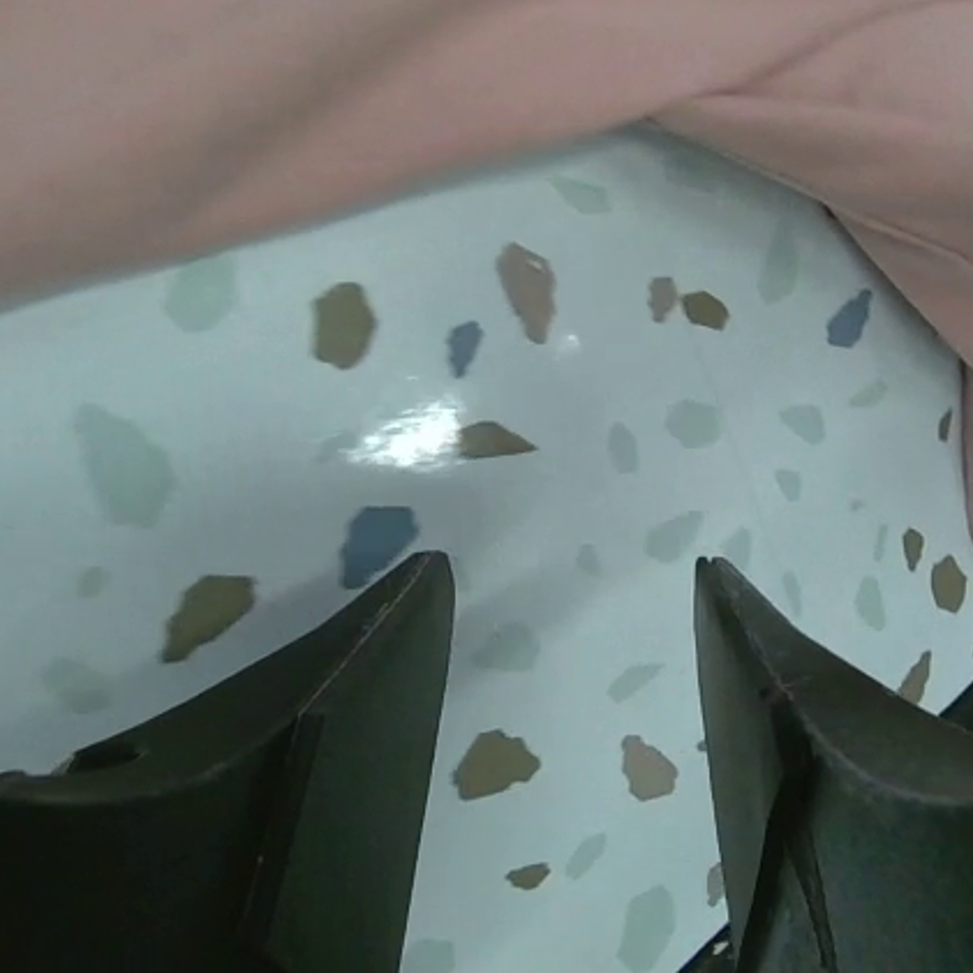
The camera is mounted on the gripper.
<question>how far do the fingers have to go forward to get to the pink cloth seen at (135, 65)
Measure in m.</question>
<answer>0.062</answer>
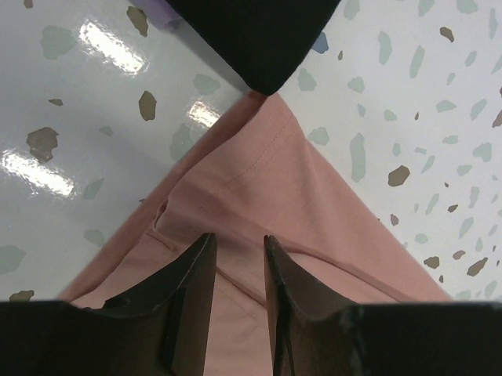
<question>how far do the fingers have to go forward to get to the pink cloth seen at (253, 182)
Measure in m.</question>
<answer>0.032</answer>
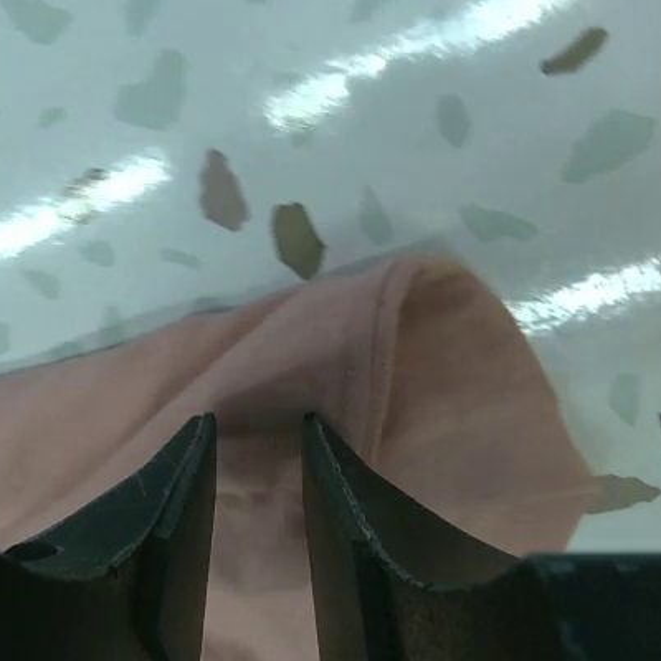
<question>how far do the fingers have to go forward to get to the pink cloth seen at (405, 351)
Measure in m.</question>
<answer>0.023</answer>
